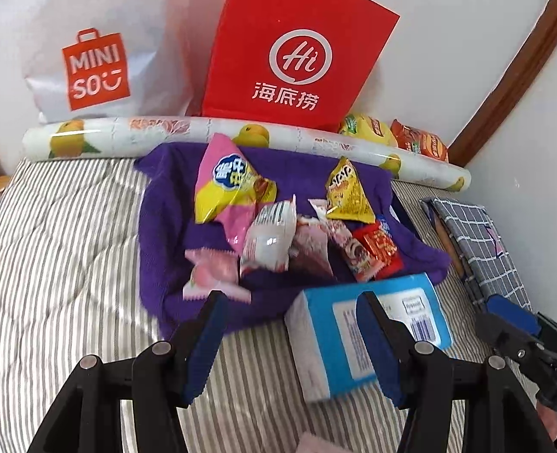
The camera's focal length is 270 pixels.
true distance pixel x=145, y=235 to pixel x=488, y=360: 23.7 centimetres.
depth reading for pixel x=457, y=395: 5.6 centimetres.
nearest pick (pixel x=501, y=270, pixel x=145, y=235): Pixel x=145, y=235.
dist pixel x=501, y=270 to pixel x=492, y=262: 3.9 centimetres.
